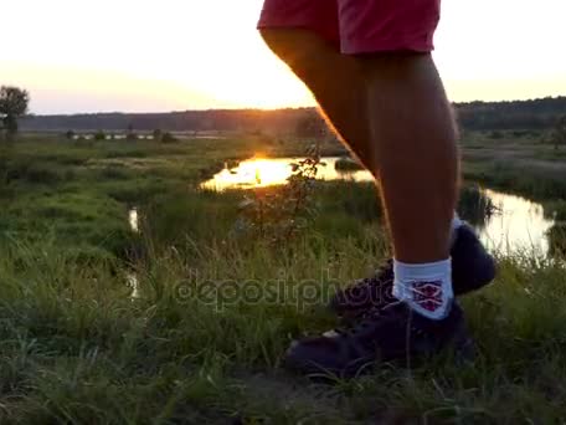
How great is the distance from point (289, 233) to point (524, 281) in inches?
85.1

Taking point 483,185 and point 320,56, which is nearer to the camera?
point 320,56

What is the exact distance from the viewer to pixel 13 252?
3062mm

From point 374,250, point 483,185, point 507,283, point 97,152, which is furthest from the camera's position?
point 97,152

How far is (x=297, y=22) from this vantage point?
70.8 inches

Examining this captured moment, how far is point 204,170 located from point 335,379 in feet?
114

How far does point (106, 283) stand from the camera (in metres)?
2.50

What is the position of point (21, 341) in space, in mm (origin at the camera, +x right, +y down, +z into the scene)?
(-695, 342, 1823)

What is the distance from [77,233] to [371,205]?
28.7 feet

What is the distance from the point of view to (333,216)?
11.5 metres

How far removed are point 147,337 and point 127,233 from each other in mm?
12025

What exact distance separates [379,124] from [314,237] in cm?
208

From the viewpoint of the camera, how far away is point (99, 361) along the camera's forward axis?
167 cm

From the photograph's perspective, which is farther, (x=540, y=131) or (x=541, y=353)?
(x=540, y=131)

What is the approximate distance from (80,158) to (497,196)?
123 feet

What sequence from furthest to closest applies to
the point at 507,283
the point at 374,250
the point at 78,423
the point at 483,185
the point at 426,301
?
the point at 483,185
the point at 374,250
the point at 507,283
the point at 426,301
the point at 78,423

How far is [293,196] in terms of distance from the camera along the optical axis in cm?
463

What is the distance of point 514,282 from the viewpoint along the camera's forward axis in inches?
87.8

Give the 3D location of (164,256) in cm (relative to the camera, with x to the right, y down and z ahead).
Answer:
(-48, 18, 274)

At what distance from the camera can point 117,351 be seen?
1.77 meters

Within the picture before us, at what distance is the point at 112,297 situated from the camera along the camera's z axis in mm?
2204

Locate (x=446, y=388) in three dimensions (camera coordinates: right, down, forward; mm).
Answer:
(368, 395, 1525)

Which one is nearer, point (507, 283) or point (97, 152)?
point (507, 283)
